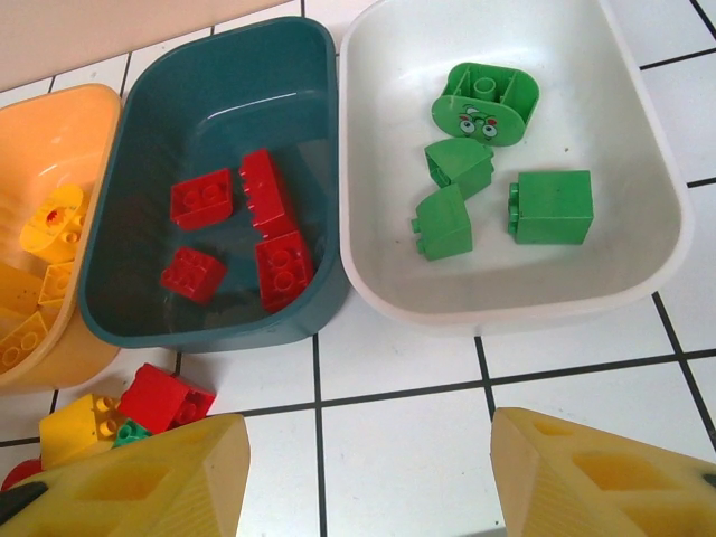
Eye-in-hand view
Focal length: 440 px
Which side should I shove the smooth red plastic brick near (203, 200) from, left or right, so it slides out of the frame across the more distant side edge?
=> left
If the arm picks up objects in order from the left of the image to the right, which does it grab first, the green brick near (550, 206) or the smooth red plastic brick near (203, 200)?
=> the smooth red plastic brick
